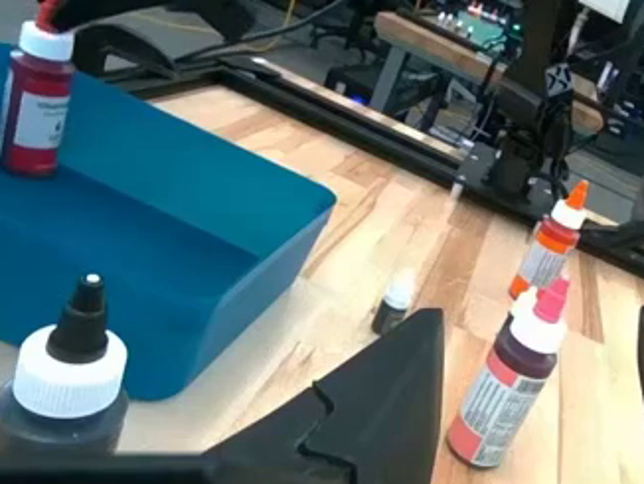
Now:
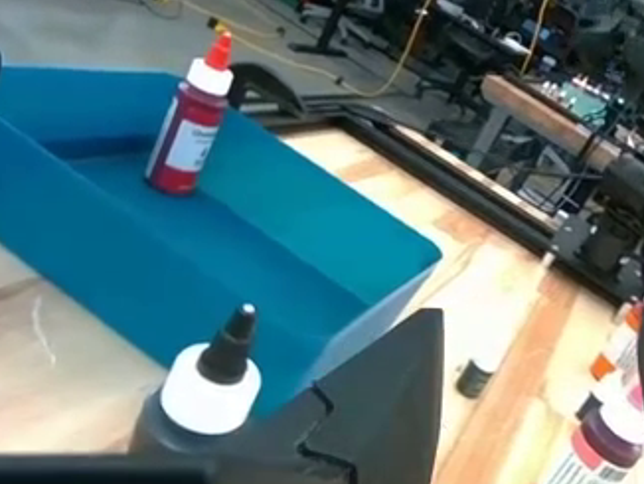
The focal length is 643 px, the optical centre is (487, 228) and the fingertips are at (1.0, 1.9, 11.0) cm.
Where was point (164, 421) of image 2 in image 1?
[21, 413]
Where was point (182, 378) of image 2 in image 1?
[32, 364]
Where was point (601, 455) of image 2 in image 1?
[515, 370]
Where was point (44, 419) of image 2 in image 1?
out of view
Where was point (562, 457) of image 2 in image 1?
[480, 378]
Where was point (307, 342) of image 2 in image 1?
[194, 307]
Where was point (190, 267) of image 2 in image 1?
[45, 248]
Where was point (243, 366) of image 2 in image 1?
[104, 341]
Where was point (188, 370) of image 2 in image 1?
[38, 355]
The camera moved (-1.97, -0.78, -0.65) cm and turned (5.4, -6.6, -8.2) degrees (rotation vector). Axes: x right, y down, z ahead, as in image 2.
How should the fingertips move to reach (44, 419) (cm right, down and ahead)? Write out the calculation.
Same point in image 1: out of view, so can't triangulate
Estimated depth ≈ 27.4 cm
Right of the camera ≈ -19.2 cm
Down from the camera ≈ 8.3 cm
Offset = (right, down, depth) - fingertips = (-19.2, 8.3, 27.4) - (1.0, 1.9, 11.0) = (-20.2, 6.4, 16.4) cm
Between the fingers? no
